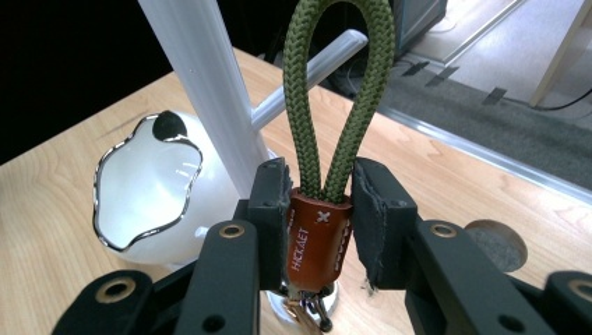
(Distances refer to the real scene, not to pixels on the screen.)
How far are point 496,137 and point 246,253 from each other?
1401mm

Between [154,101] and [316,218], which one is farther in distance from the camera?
[154,101]

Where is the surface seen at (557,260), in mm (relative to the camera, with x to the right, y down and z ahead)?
(213, 76, 244)

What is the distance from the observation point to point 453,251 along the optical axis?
63 mm

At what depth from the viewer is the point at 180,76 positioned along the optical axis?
0.095m

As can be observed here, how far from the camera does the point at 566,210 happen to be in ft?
0.888

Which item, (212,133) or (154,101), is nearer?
(212,133)

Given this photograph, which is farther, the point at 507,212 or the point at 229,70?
the point at 507,212

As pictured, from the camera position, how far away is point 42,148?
45.9 cm

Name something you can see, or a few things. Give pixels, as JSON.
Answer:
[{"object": "green cord keychain", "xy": [328, 140]}]

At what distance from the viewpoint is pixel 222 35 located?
0.092 meters

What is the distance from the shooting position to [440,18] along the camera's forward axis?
5.848 ft

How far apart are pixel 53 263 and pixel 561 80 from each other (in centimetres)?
182.5

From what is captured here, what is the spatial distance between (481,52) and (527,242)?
1.660 m

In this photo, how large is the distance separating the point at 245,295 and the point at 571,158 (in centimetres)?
143.7

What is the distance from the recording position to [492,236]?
0.270 metres

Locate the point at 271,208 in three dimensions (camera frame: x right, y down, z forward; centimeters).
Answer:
(-0.6, 1.0, 7.5)

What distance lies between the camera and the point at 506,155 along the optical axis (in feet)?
3.722
